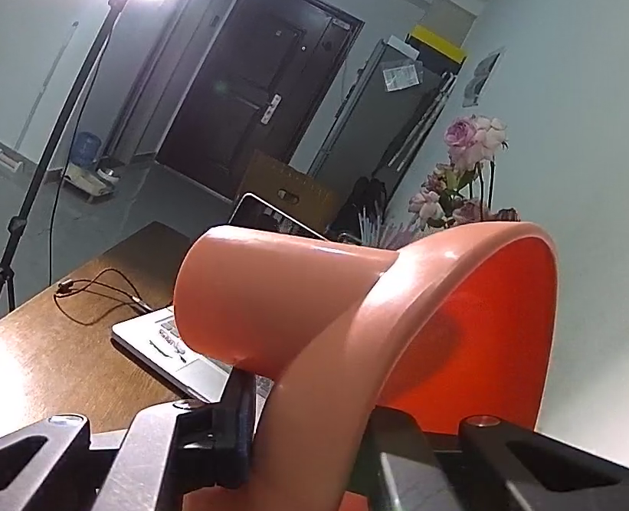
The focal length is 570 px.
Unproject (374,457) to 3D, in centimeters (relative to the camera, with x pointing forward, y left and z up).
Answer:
(8.9, -1.0, -3.3)

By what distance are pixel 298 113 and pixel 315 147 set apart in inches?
13.89

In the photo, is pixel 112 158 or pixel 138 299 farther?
pixel 112 158

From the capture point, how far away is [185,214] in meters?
3.990

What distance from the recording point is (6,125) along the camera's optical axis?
10.472 feet

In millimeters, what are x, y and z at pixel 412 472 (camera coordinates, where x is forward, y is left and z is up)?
(80, -15, -32)

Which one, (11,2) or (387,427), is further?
(11,2)

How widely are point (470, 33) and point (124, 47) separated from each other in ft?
7.751

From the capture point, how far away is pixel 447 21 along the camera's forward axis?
3.845m

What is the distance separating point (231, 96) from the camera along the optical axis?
499.3 cm

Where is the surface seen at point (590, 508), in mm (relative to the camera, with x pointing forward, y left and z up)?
(64, -37, -33)

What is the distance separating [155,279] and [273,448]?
37.28 inches

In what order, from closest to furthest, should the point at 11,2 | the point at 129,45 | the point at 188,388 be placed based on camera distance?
the point at 188,388 → the point at 11,2 → the point at 129,45

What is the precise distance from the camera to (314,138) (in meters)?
5.031

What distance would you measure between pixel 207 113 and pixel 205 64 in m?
0.447

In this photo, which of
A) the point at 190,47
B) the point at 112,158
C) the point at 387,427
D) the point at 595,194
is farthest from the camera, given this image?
the point at 190,47

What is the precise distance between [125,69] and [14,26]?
84.2 cm

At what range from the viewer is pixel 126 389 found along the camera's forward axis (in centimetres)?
66.3

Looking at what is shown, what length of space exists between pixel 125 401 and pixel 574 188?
107.4 centimetres

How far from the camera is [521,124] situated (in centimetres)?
181.8

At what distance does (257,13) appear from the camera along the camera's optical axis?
15.870 feet

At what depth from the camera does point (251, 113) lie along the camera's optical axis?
198.11 inches

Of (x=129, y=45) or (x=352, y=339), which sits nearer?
(x=352, y=339)
